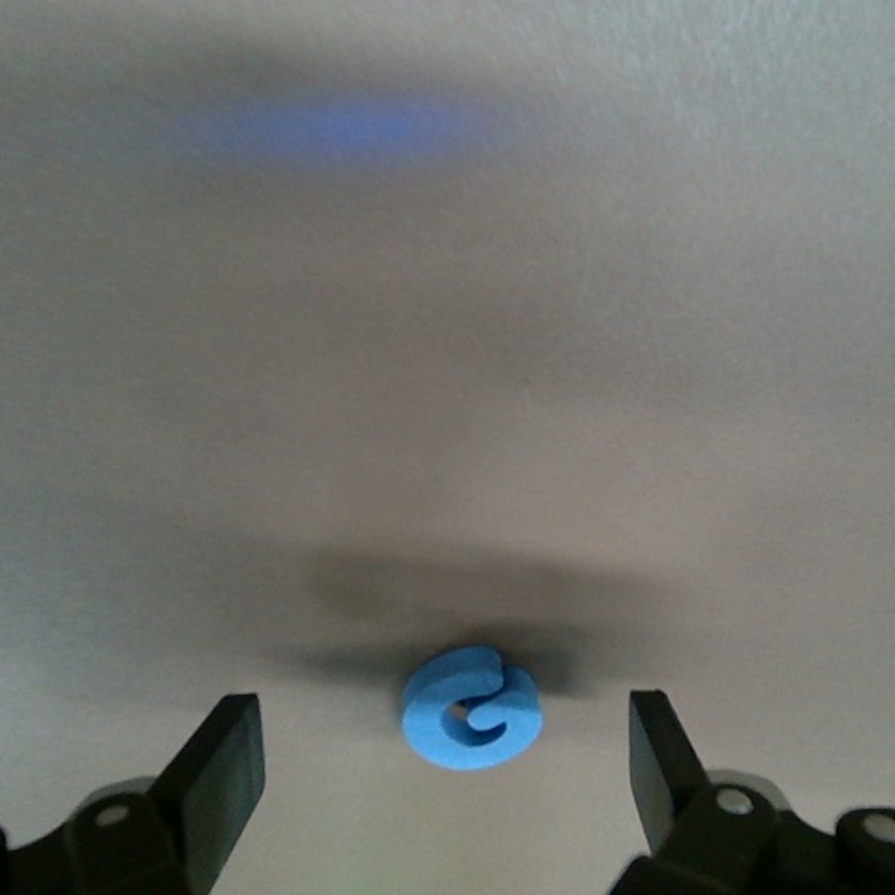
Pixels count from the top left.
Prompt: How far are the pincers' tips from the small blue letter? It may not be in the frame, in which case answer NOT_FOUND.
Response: 0.006 m

